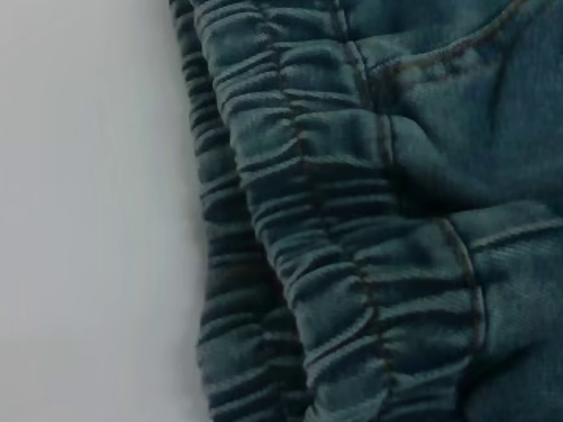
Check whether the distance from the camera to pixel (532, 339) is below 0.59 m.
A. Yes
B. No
A
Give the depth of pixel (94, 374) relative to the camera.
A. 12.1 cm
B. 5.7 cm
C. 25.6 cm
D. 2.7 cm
C
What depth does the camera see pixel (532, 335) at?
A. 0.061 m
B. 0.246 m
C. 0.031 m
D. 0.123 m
B
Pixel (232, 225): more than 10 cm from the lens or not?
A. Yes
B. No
A
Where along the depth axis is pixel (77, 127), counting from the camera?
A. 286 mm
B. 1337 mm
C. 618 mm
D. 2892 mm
A
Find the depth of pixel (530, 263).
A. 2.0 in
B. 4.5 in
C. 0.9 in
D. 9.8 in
D
